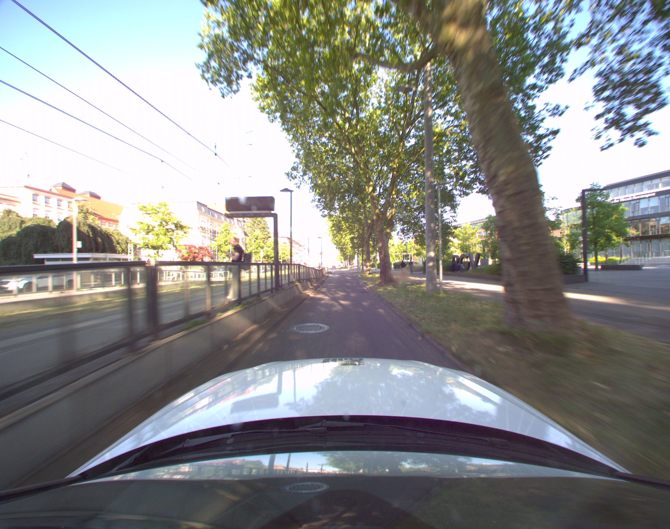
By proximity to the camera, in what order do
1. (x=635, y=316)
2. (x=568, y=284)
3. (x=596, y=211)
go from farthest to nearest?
(x=596, y=211), (x=568, y=284), (x=635, y=316)

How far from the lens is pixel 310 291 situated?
13.7 metres

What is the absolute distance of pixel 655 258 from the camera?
35.9 m

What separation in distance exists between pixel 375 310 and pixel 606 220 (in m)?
26.3

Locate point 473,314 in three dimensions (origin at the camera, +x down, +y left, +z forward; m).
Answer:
(1.23, -3.24, 6.09)

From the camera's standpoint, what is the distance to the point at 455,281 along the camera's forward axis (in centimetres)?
1575

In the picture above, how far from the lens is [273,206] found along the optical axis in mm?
8639

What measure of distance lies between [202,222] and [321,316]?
6831 cm

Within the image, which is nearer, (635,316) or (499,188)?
(499,188)

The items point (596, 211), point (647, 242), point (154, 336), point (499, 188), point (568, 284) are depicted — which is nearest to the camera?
point (154, 336)

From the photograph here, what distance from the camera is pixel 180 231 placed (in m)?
33.5

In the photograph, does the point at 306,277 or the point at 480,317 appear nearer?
the point at 480,317

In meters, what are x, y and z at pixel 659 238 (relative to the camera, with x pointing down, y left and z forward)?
(-4.28, -56.58, 44.34)

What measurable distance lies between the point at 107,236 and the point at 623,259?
8392 centimetres

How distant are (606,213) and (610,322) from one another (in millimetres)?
24950

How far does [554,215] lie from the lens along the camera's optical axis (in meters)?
20.8

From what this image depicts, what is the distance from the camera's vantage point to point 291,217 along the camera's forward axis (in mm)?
11903

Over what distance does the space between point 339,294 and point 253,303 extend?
794 centimetres

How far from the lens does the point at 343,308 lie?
29.8 ft

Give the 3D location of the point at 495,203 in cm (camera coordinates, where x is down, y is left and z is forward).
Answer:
(-94, -250, 403)

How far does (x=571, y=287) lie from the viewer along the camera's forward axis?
417 inches

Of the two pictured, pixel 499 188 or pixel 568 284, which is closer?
pixel 499 188

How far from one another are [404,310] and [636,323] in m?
4.68
